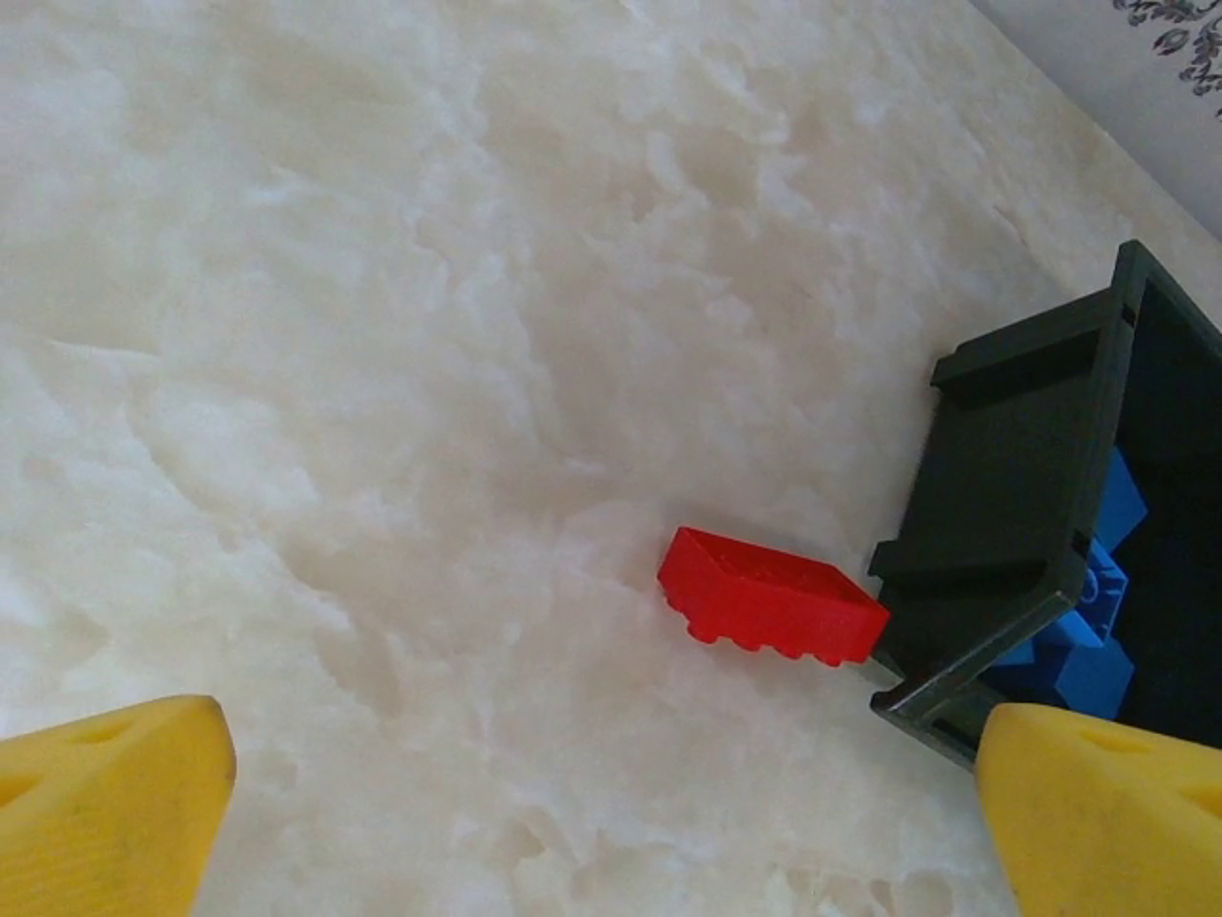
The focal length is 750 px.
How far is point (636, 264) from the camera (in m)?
0.26
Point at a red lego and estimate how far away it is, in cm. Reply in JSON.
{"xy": [757, 597], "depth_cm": 21.2}
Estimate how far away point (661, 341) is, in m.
0.26
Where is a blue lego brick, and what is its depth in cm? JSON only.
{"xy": [1121, 511], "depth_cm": 30.0}
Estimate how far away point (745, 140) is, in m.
0.30
